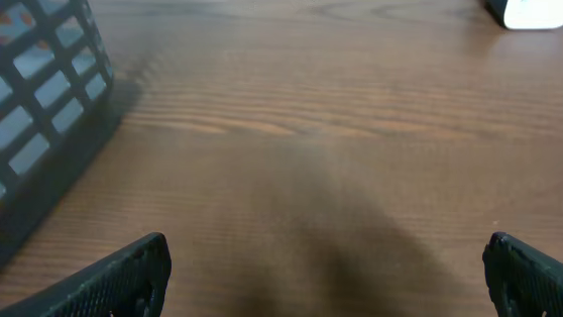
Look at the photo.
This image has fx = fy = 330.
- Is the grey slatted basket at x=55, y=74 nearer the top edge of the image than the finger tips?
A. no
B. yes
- B
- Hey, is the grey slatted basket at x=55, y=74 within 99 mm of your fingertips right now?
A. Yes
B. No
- B
